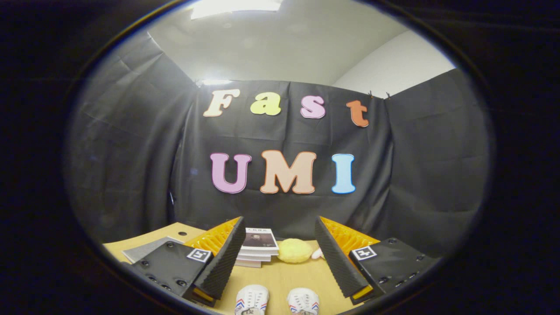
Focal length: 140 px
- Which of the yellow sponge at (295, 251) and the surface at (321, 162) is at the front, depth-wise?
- Should be the yellow sponge at (295, 251).
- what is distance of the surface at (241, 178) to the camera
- 98.7 centimetres from the camera.
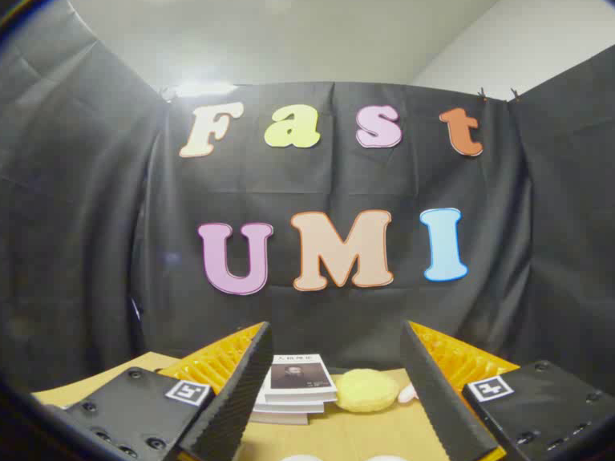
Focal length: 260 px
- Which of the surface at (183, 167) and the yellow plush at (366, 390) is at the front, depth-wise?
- Should be the yellow plush at (366, 390).
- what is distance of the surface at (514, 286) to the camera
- 80.0 centimetres from the camera.
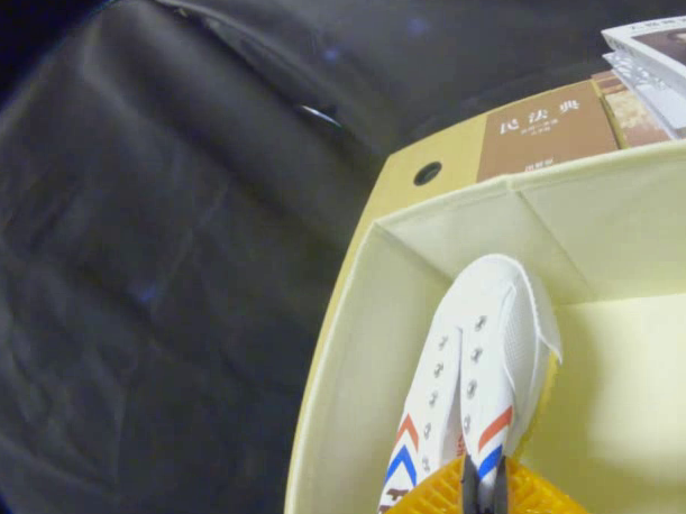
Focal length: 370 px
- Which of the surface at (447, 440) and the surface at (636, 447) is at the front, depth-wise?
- Should be the surface at (447, 440).
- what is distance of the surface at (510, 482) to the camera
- 9.1 centimetres from the camera.
